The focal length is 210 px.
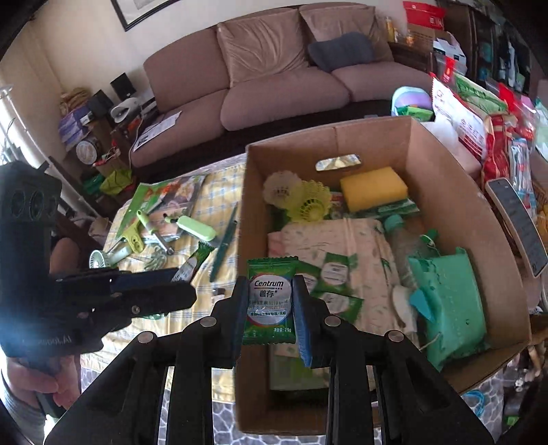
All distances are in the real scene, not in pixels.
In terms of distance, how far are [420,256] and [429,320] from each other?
0.327ft

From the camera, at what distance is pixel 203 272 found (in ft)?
1.206

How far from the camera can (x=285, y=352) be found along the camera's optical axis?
174 millimetres

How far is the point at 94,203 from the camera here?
1093 mm

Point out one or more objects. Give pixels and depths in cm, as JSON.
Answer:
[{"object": "pale cloth", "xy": [352, 239], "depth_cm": 24.4}, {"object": "yellow sponge", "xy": [373, 188], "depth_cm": 29.6}]

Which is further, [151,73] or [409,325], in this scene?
[151,73]

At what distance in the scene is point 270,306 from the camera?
0.111 m

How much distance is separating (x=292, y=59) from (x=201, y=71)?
2.031ft

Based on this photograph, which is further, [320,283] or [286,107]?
[286,107]

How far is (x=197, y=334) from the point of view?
0.226ft

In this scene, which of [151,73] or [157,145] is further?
[151,73]

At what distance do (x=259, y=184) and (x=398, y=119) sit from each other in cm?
24.2

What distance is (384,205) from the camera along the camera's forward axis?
0.294 metres

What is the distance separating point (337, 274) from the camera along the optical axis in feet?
0.720

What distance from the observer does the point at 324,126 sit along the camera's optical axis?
27.2cm

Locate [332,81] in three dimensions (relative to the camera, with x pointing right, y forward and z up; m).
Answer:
(0.313, 0.828, 0.719)

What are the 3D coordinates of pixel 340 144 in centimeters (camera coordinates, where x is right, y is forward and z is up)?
(11.0, 29.4, 12.7)

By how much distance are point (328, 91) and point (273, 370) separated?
1044 millimetres
